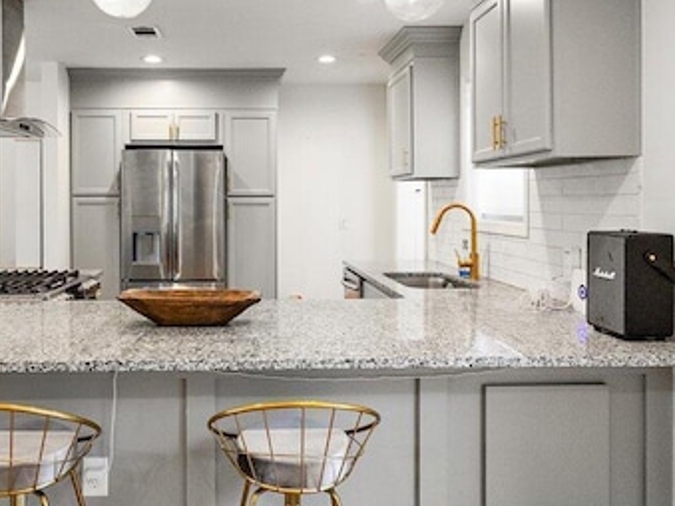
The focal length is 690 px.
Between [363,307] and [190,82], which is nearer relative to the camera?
[363,307]

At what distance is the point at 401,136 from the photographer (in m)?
4.74

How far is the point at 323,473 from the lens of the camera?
6.01 feet

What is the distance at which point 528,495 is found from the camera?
7.78 feet

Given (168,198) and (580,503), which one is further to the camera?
(168,198)

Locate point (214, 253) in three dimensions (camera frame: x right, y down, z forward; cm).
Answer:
(-95, 0, 523)

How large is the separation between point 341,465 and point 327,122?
4.66m

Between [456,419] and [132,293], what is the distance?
3.91 ft

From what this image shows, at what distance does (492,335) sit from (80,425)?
131 centimetres

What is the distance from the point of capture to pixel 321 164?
622 cm

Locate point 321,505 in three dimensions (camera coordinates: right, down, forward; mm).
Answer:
(-60, 805, 2311)

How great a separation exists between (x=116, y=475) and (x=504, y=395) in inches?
49.8

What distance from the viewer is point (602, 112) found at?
8.33 feet

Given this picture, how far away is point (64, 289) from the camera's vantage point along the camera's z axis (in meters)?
3.50

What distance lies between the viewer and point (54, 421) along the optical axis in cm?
213

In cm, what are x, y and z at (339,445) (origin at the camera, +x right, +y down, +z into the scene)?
(0, 50, 189)

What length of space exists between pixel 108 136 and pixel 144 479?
3680mm

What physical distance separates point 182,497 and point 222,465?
0.54ft

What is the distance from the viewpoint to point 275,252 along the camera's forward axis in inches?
222

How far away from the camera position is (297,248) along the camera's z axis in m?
6.23

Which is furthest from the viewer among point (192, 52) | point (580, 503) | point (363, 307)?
point (192, 52)

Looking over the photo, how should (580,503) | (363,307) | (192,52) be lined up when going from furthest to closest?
(192,52)
(363,307)
(580,503)

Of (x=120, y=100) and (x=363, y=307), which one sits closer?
(x=363, y=307)
